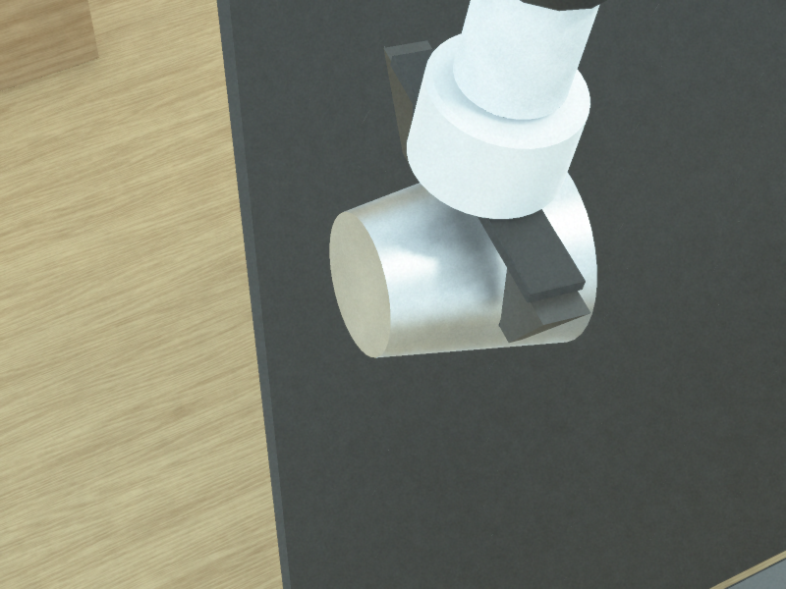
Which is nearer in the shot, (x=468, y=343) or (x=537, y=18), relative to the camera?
(x=537, y=18)

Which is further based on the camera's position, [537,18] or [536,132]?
[536,132]

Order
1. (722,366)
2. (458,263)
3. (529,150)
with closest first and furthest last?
(529,150) < (458,263) < (722,366)

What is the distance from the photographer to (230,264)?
2148 millimetres

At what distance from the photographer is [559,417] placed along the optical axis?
4.516 ft

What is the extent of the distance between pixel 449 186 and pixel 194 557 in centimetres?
134.4

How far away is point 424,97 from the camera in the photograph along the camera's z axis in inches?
22.88

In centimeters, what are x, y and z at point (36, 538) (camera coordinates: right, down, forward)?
(-41.6, 28.5, 188.0)

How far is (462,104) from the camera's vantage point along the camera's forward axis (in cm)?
57.3

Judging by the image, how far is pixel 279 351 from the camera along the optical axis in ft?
3.658

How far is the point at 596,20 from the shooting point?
1.028m

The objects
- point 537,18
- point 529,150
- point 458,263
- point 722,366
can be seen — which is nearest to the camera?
point 537,18

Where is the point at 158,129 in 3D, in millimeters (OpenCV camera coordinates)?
(-337, -238, 2312)

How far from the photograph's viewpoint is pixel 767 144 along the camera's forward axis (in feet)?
4.036

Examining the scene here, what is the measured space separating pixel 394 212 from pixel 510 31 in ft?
0.378

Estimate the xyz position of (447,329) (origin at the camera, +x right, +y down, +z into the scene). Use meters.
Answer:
(0.022, 0.014, 0.635)

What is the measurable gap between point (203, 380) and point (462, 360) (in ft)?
2.764

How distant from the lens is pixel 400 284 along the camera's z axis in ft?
2.037

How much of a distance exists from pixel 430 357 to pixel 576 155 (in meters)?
0.198

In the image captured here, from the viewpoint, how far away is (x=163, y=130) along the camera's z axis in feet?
7.581

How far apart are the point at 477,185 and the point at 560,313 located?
0.182 feet

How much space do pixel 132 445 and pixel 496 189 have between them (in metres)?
1.442
